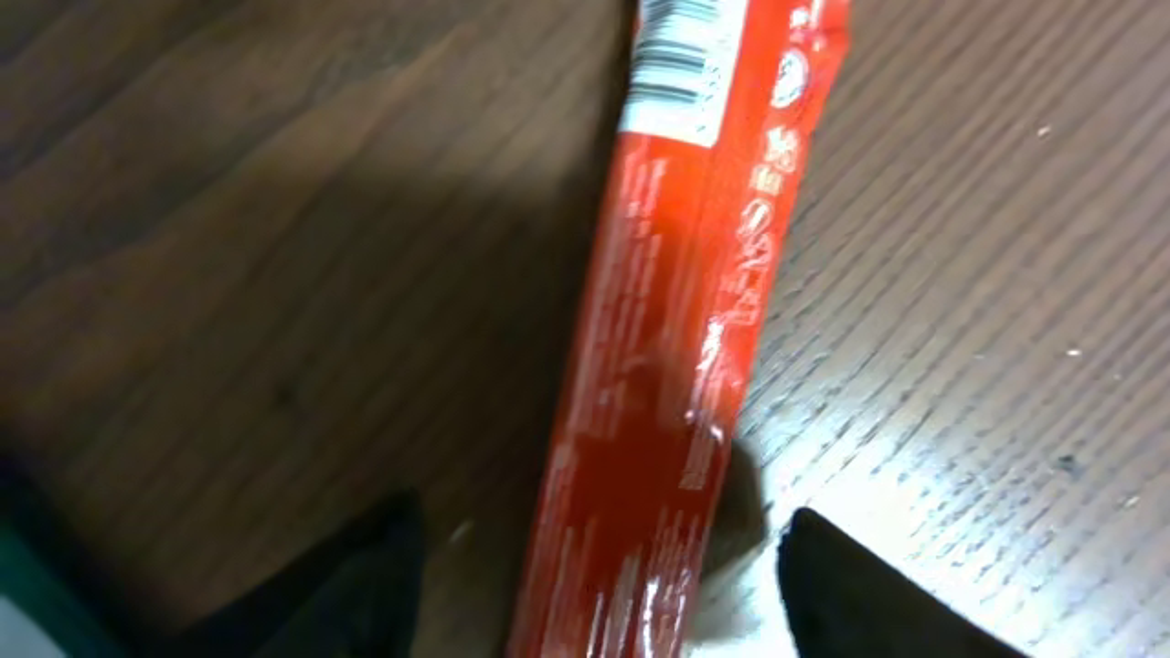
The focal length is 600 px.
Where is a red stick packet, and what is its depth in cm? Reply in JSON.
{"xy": [668, 368], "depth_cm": 8.4}
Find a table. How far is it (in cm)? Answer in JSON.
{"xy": [276, 240], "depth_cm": 9.0}
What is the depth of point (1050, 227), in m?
0.100
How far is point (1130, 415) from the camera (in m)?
0.106
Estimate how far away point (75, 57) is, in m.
0.085
